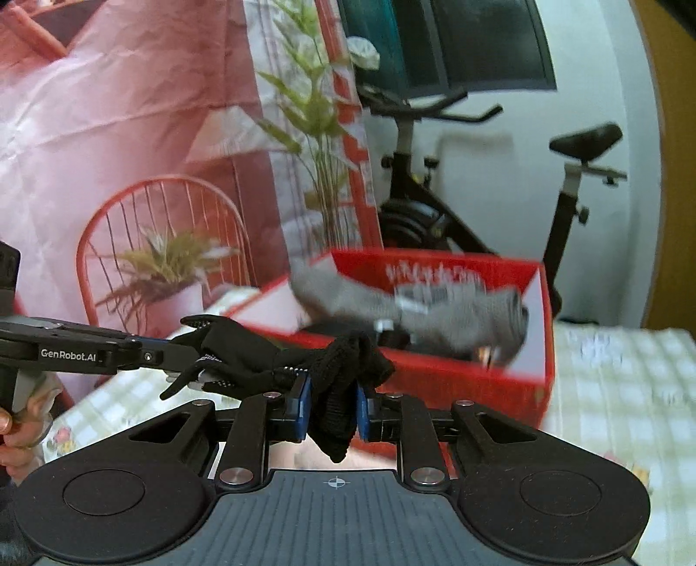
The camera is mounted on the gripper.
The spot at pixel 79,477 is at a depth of 4.4 cm.
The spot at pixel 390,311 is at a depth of 36.3 cm.
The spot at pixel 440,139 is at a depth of 117.4 cm.
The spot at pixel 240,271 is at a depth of 77.1 cm.
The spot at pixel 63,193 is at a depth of 42.6 cm.
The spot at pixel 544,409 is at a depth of 17.6 cm.
